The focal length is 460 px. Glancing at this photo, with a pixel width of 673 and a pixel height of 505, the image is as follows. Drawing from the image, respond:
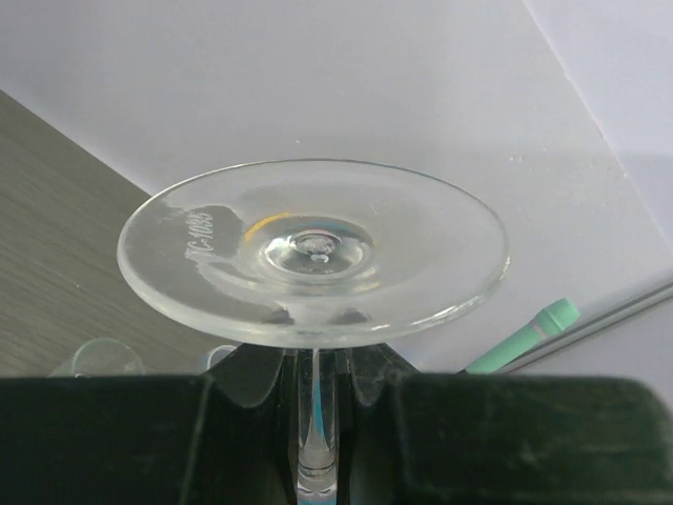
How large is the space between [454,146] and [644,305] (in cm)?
54.6

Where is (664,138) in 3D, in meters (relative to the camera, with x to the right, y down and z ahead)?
(0.507, -0.177, 0.712)

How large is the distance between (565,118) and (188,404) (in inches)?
30.39

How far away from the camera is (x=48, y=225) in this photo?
0.554m

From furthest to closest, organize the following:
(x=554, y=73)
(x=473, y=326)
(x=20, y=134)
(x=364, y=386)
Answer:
1. (x=473, y=326)
2. (x=554, y=73)
3. (x=20, y=134)
4. (x=364, y=386)

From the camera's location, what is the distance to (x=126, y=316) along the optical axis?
22.38 inches

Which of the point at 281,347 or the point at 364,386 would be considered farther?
the point at 281,347

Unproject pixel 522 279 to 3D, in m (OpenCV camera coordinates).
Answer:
(0.360, 0.052, 0.891)

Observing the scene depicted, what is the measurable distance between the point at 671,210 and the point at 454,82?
0.473 metres

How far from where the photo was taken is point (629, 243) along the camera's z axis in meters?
0.843

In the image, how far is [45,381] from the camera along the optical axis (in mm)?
34

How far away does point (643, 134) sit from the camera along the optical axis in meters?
0.706

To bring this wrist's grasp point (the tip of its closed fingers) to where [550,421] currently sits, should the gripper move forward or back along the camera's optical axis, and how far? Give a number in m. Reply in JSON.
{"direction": "back", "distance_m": 0.116}

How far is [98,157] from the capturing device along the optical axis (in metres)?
0.688

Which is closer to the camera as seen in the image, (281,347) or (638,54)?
(281,347)

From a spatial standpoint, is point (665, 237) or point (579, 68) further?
point (665, 237)

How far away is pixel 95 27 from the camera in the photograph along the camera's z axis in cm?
58.4

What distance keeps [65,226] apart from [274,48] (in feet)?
1.185

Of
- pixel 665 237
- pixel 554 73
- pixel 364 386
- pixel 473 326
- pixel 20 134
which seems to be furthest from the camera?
pixel 473 326

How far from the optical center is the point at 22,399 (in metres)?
0.033

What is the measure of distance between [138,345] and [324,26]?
475 mm

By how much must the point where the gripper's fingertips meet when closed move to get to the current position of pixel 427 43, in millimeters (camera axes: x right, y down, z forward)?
(129, -300, 464)

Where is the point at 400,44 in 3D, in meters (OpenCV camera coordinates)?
(0.085, -0.280, 0.613)

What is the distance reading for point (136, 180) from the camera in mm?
717

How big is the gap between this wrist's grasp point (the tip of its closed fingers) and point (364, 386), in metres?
0.074

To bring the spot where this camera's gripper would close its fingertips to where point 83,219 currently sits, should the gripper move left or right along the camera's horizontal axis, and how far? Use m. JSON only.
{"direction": "left", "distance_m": 0.334}

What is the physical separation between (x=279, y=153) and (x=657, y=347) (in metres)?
0.777
